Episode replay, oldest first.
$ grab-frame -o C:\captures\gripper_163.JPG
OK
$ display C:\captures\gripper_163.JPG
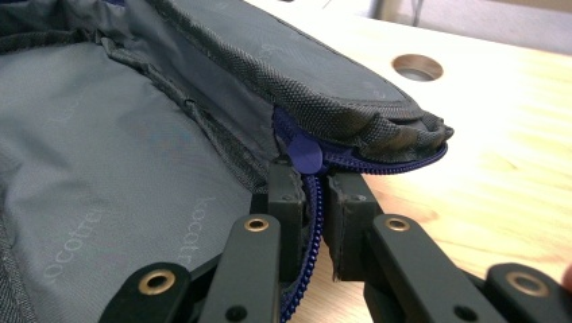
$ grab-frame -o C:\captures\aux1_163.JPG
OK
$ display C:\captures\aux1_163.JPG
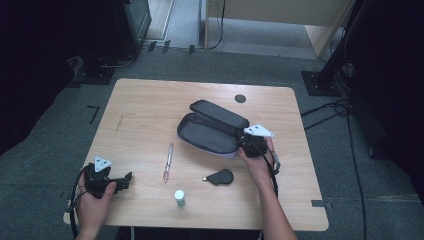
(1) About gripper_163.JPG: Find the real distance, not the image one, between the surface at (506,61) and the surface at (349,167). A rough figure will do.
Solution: around 12 inches
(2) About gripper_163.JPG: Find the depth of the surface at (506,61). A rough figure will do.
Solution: around 11 inches
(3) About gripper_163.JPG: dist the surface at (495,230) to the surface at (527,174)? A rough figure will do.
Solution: around 2 inches
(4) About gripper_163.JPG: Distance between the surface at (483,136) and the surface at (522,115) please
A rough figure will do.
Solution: around 2 inches
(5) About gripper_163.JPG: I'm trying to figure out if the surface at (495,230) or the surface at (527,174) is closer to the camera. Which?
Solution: the surface at (495,230)
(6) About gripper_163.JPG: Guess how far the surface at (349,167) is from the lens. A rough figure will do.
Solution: around 4 inches
